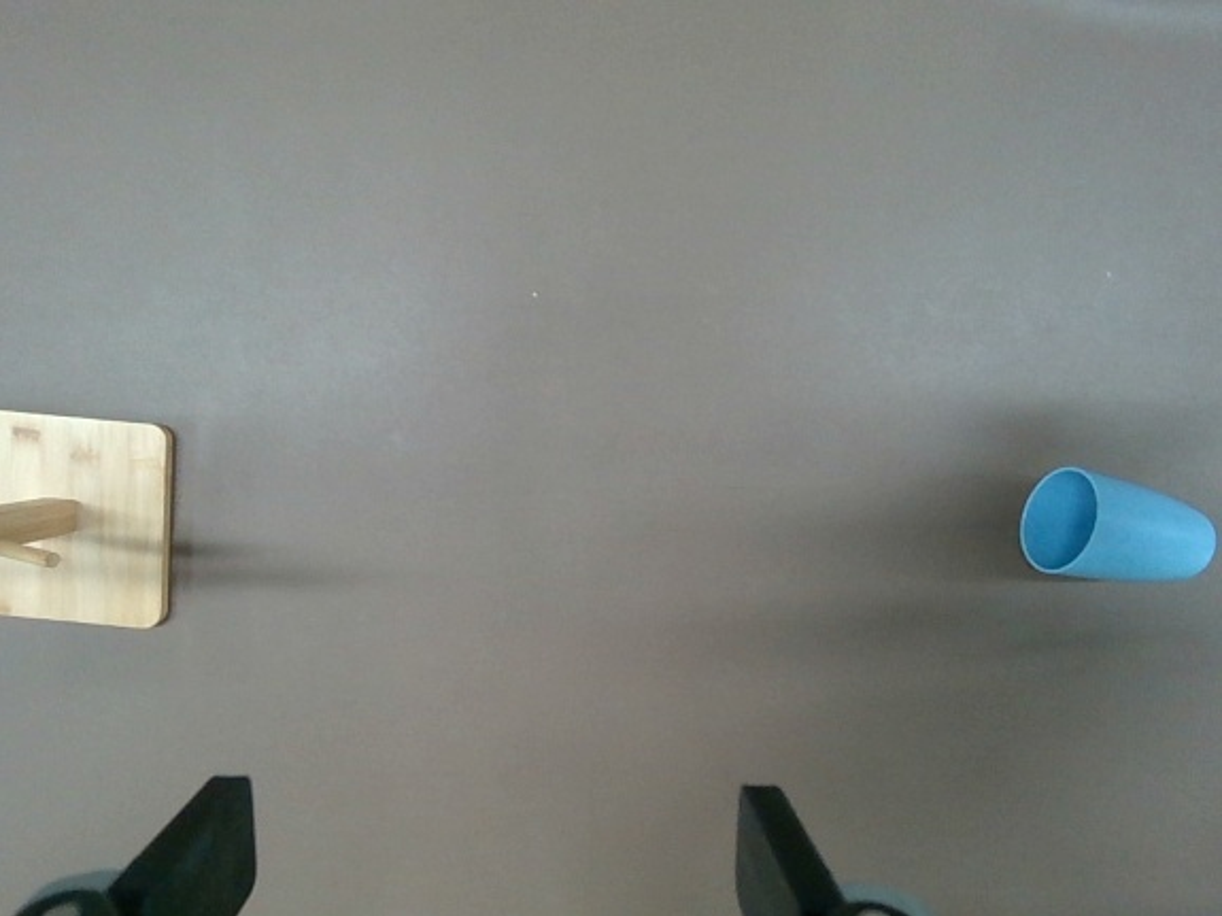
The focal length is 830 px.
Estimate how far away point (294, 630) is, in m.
0.645
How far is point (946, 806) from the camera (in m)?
0.654
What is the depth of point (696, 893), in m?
0.665
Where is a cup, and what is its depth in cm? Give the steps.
Location: (1097, 526)
Edges: (1113, 578), (1123, 481)
Size in the image = sqrt((1123 - 1113)**2 + (578 - 481)**2) = 98 px
True size ~ 6.7 cm
Depth = focal length * true size / size in the image = 830 * 6.7 / 98 = 56.7 cm
